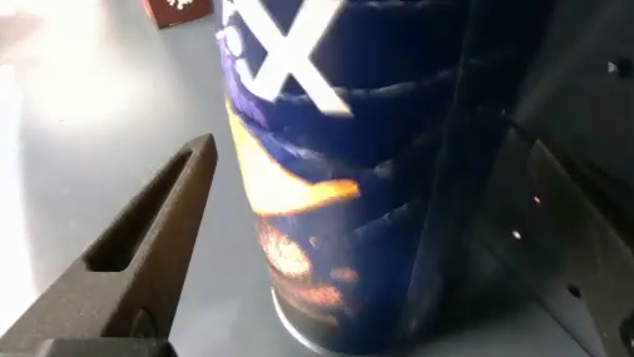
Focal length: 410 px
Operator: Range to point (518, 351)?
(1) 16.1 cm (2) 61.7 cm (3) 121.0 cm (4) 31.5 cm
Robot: 1
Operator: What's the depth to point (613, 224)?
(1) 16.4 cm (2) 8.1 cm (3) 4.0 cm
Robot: 2
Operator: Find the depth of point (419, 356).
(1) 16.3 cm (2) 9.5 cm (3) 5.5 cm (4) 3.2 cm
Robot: 1
